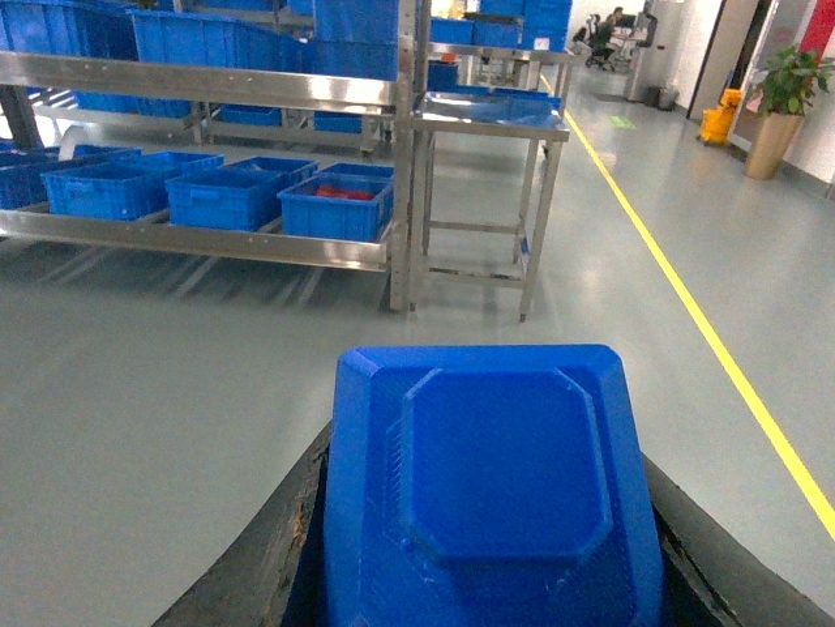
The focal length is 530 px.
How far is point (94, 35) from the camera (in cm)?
168.0
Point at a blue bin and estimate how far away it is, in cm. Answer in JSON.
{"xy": [488, 495], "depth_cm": 6.5}
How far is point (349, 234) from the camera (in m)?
1.904
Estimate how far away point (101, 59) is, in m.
1.650
